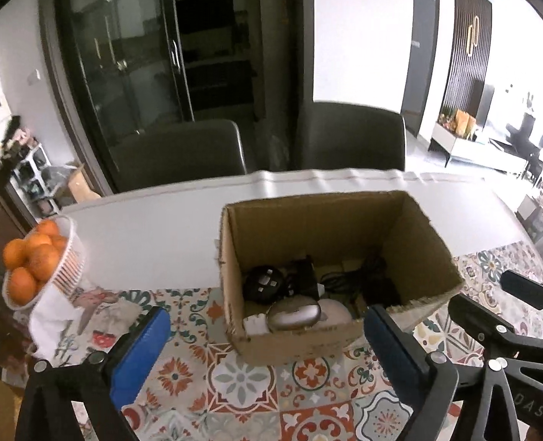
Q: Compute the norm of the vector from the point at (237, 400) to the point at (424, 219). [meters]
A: 0.325 metres
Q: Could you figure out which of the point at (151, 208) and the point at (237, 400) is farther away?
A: The point at (151, 208)
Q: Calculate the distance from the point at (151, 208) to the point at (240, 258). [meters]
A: 0.308 metres
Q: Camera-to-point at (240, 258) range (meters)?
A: 0.322 metres
